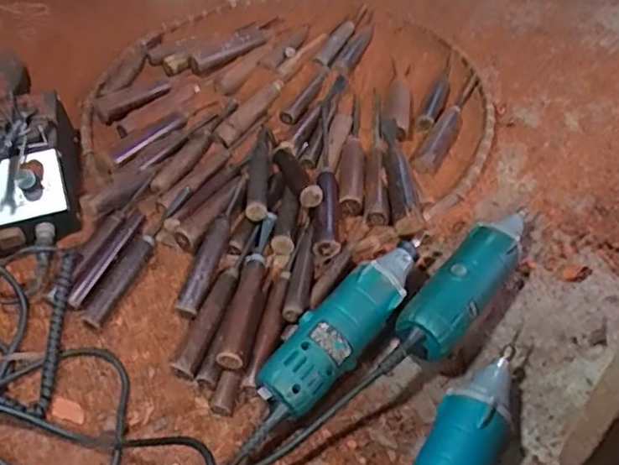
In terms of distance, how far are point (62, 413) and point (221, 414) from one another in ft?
0.453

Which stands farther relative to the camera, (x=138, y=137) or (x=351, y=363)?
(x=138, y=137)

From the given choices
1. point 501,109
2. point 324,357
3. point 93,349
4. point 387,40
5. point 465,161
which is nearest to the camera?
point 324,357

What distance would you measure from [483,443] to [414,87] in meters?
0.491

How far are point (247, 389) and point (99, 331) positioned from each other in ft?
0.505

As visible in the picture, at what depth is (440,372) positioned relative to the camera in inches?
20.89

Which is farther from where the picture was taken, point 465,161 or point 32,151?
point 465,161

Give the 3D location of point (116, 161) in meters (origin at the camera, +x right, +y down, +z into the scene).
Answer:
(-0.219, -0.080, 0.680)

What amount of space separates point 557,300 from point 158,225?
0.407 m

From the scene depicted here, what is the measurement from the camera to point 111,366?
0.537 meters

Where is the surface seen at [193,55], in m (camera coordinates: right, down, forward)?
(-0.155, -0.236, 0.802)

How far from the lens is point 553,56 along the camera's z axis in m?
0.860

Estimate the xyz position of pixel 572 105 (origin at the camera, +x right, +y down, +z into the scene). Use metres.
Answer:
(0.344, -0.166, 0.787)

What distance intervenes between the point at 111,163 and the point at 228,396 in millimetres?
315

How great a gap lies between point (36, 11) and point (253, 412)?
2.460 feet

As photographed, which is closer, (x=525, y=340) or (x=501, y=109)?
(x=525, y=340)

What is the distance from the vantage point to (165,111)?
737 mm

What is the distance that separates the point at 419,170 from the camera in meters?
0.678

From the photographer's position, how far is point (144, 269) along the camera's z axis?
0.594 m

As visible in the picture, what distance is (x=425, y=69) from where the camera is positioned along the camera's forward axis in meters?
0.819

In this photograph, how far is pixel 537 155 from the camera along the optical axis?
721 mm

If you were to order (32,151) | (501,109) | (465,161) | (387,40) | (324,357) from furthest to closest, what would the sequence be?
(387,40) → (501,109) → (465,161) → (32,151) → (324,357)

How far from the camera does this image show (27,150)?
612 mm
